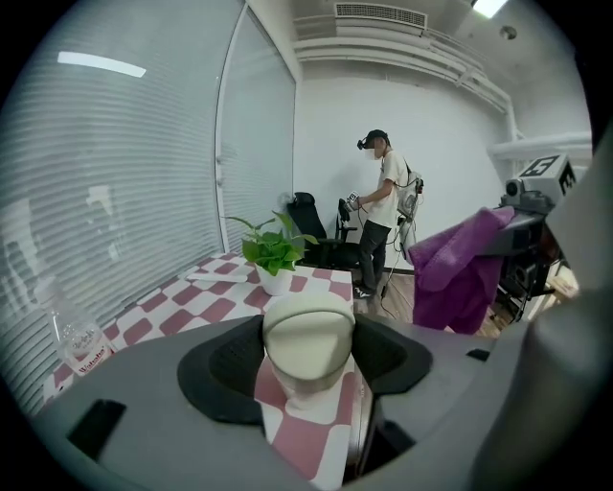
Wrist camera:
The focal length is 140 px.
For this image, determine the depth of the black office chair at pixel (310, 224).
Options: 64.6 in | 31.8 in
64.6 in

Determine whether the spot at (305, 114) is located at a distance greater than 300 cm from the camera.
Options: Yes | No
No

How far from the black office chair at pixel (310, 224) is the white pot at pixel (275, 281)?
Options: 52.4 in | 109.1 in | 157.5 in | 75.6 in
52.4 in

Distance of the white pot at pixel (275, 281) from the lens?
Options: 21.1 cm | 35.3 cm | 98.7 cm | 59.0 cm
35.3 cm

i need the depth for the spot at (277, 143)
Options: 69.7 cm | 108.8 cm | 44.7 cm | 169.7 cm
108.8 cm

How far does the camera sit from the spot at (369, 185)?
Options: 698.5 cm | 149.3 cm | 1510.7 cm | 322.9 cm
149.3 cm

